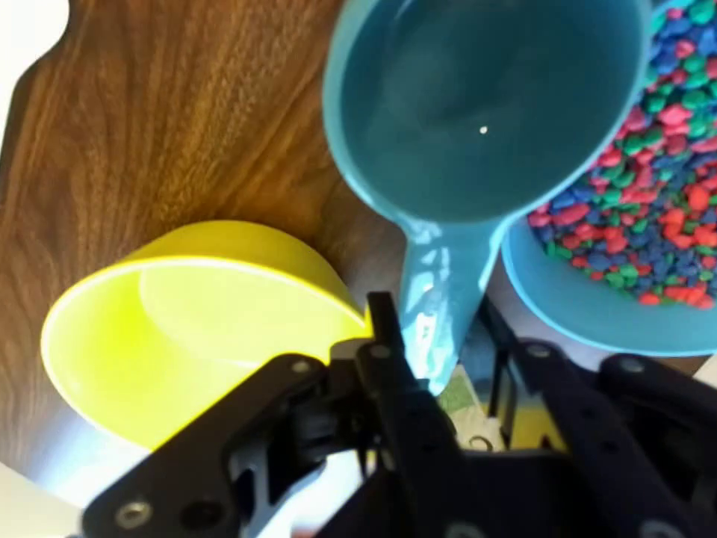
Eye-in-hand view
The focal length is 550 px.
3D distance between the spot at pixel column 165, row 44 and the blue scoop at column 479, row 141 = 15.7cm
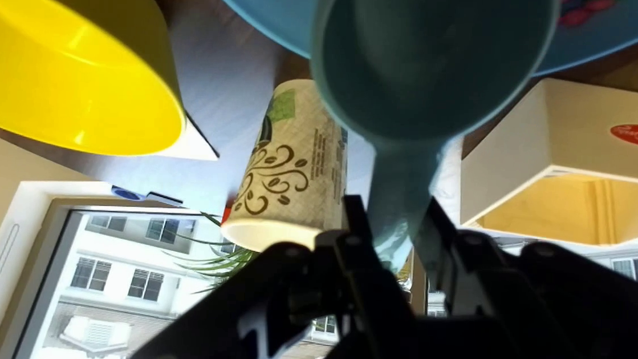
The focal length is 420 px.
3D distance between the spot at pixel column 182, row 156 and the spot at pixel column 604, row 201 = 41.2cm
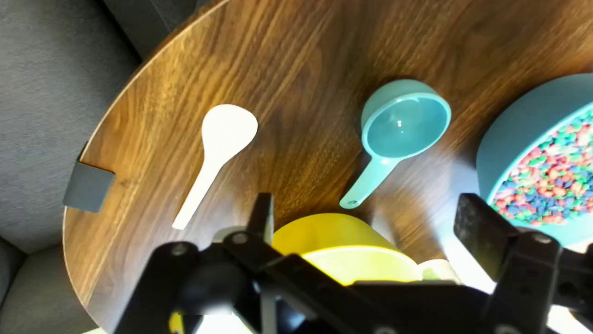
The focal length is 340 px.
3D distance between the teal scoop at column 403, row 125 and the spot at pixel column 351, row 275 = 21.3cm
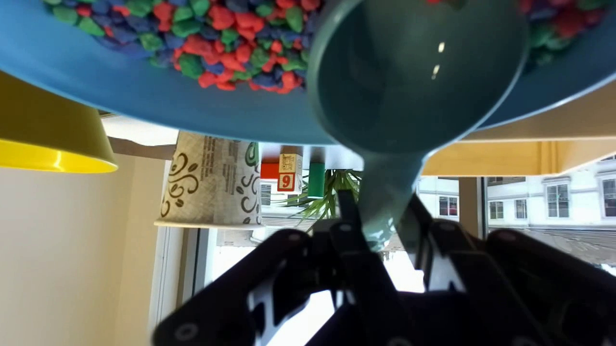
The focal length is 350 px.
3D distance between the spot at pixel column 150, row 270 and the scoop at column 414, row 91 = 161.4cm
